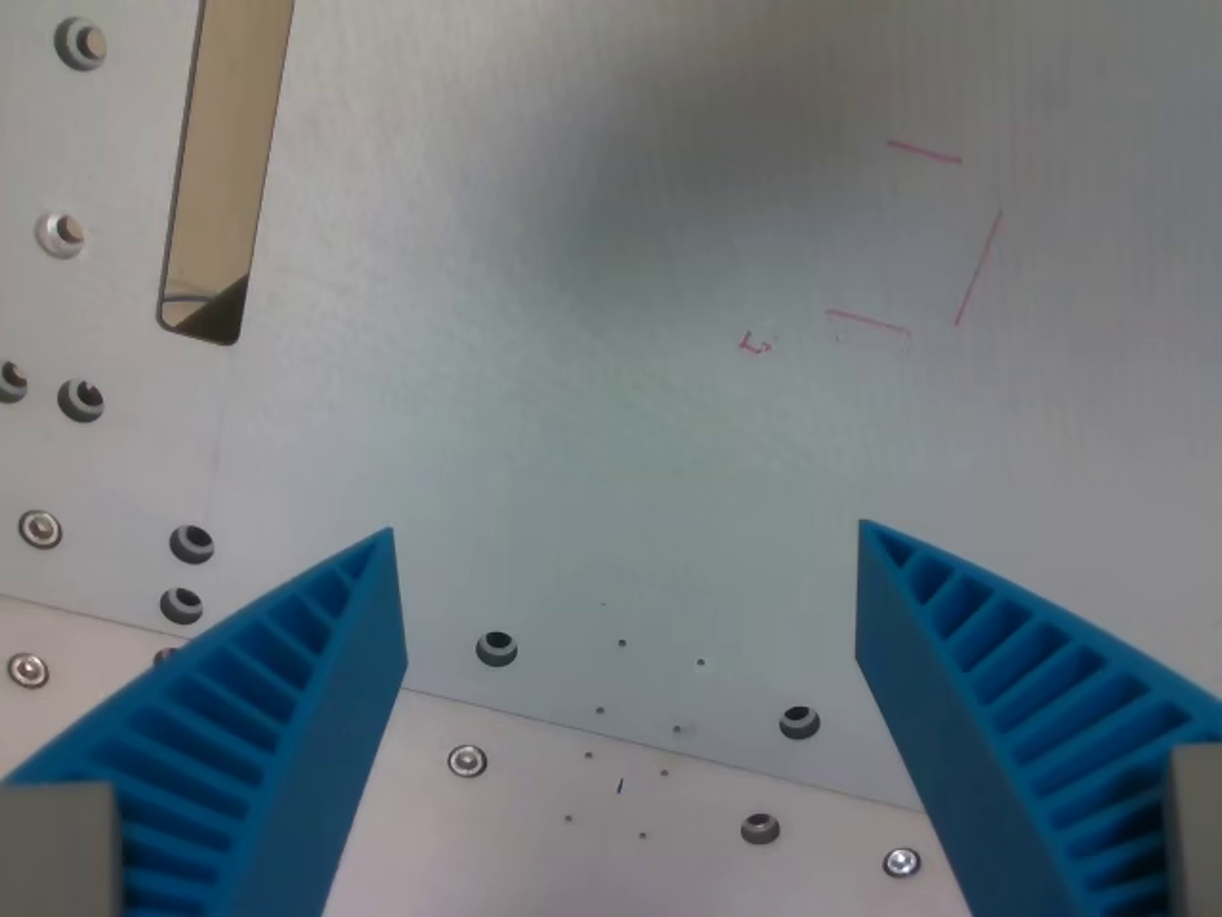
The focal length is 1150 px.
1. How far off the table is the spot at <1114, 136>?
Its height is 0.0 inches.
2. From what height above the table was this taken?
It's 17.3 inches up.
